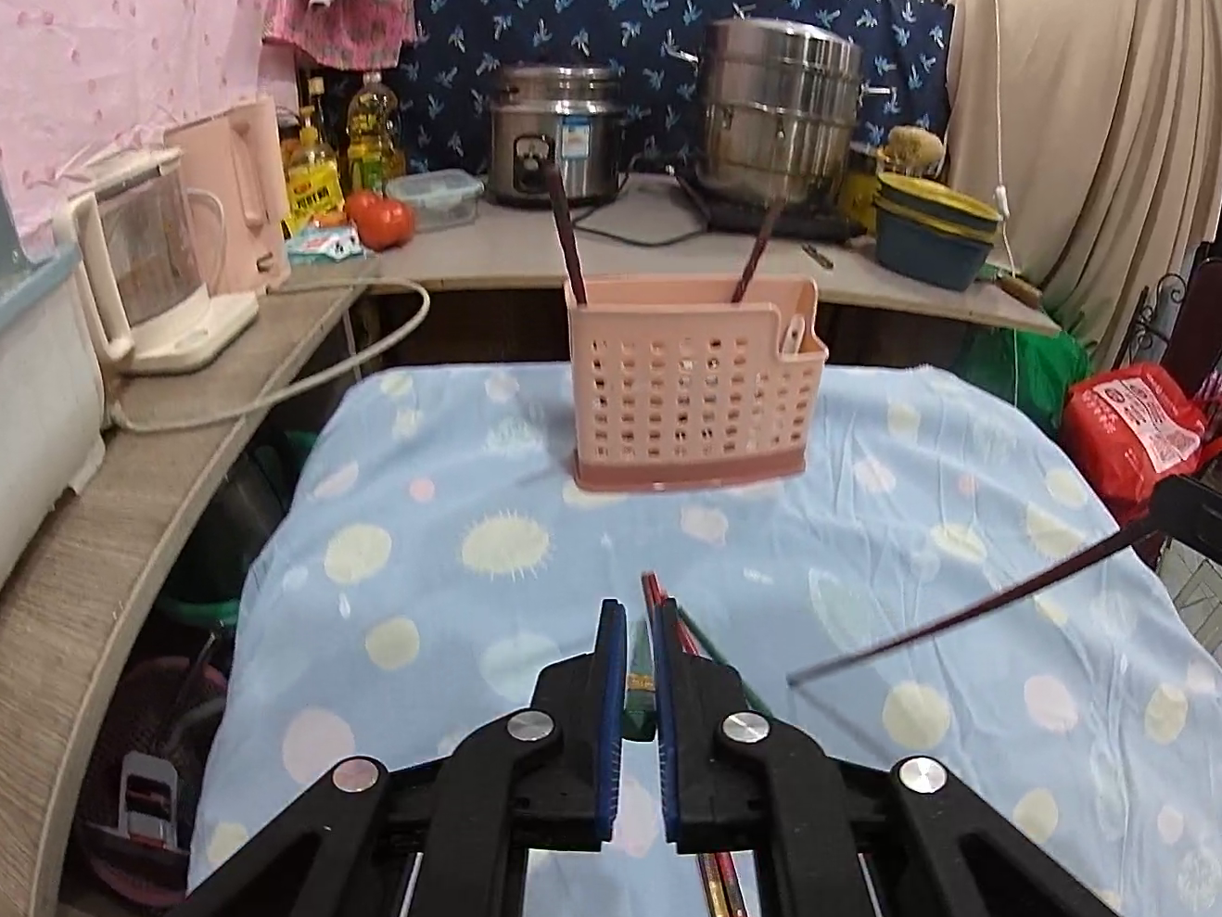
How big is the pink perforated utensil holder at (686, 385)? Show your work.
Physical span ≈ 16.0 cm
Edges: (694, 275), (705, 486)
Span in pixels = √((705 − 694)² + (486 − 275)²) = 211 px
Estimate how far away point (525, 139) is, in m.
0.824
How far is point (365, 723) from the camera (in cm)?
26.6
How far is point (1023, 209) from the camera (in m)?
0.999
